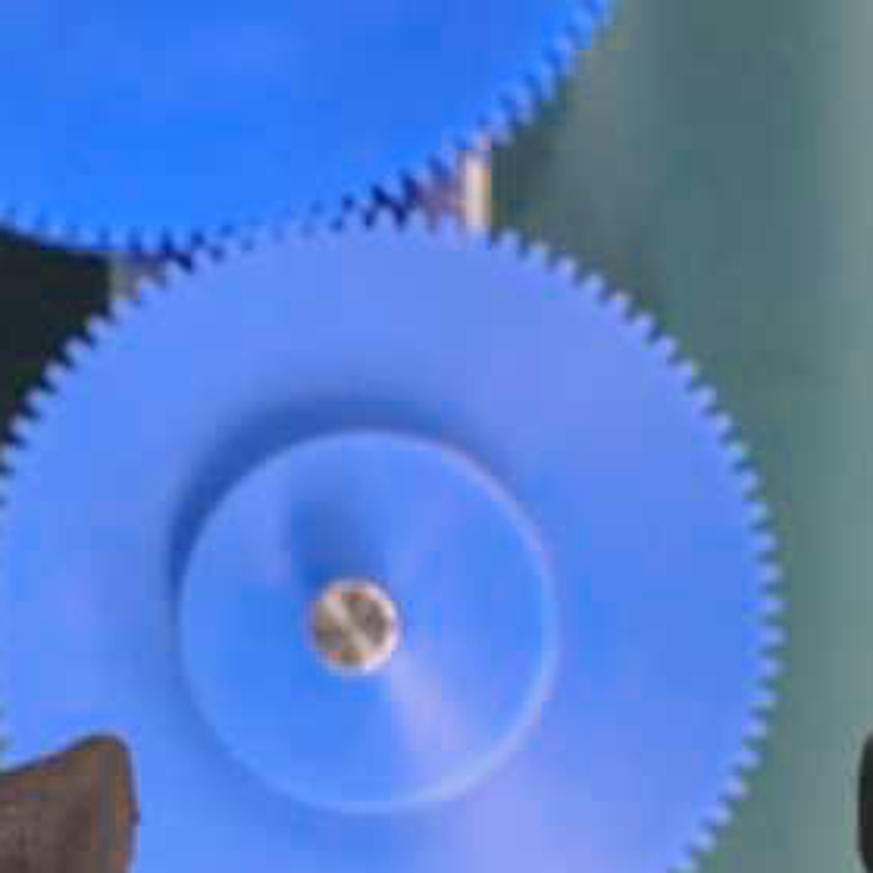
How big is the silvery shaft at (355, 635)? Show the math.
Physical size ≈ 1.3 cm
Edges: (355, 580), (355, 671)
Apparent size = 671 - 580 = 91 px
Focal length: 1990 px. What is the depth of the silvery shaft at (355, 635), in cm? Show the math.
Distance from the camera = focal length × physical size / apparent size = 1990 × 1.3 / 91 = 28.4 cm
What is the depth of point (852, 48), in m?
0.356
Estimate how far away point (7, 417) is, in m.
0.361
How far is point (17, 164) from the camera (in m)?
0.313
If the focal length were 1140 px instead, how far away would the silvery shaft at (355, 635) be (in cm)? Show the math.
Distance from the camera = focal length × physical size / apparent size = 1140 × 1.3 / 91 = 16.3 cm
